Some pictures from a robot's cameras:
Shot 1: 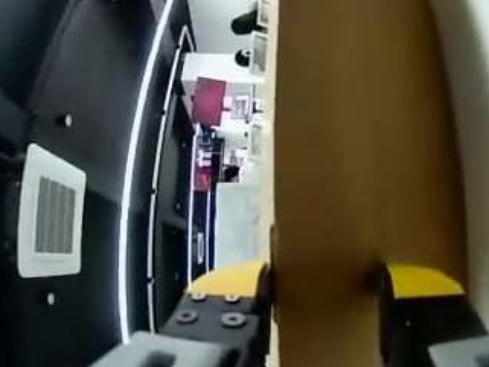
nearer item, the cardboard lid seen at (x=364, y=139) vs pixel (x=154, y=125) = cardboard lid seen at (x=364, y=139)
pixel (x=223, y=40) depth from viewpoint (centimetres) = 626.5
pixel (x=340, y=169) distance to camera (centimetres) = 13.3
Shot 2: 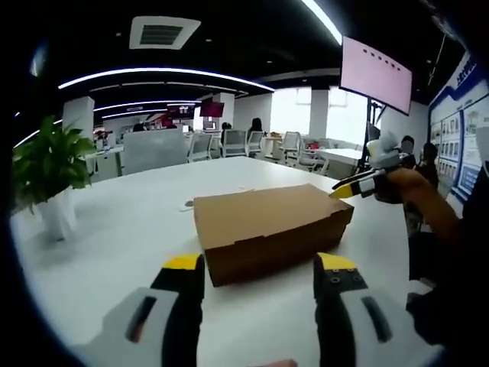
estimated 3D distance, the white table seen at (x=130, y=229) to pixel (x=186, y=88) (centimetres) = 615.8
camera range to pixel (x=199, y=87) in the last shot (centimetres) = 474.0
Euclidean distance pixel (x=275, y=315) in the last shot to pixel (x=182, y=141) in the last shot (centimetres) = 108.6
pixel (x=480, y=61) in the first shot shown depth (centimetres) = 11.2
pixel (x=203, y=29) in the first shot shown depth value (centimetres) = 606.9
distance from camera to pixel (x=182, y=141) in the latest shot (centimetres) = 98.8
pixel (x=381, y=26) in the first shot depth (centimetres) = 14.2
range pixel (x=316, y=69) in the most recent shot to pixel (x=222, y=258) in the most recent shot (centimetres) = 480.0
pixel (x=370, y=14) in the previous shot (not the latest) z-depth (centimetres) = 14.2
